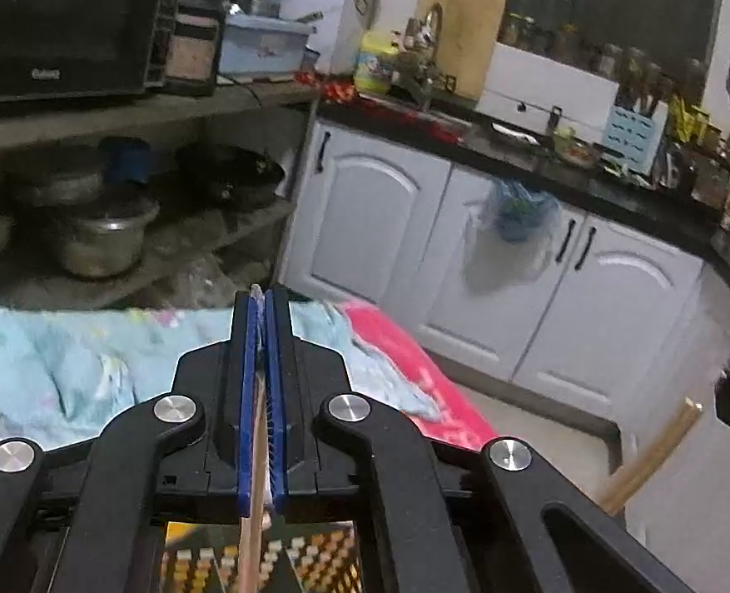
Which one's nearer, the spot at pixel <423, 288> or the spot at pixel <45, 243>? spot at pixel <45, 243>
Which one's nearer, the spot at pixel <603, 162> or the spot at pixel <426, 140>? spot at pixel <426, 140>
Which one's nearer, the spot at pixel <364, 278> or the spot at pixel <254, 58>? spot at pixel <254, 58>
Estimate how far from the lens the spot at pixel <336, 2> is. In feet, please. Leave out the unit. 5.0
How much is the distance from the spot at pixel <426, 140> to the spot at pixel <336, 2>, in feet? Leave out the unit. 2.1
Judging from the image, how far is the spot at pixel <603, 162> from the spot at pixel <254, 58>, in feet? Leave out the unit. 4.0
Say how far the spot at pixel <423, 288> is from the spot at pixel <45, 243>. In feet, please. Leave out the unit. 3.5
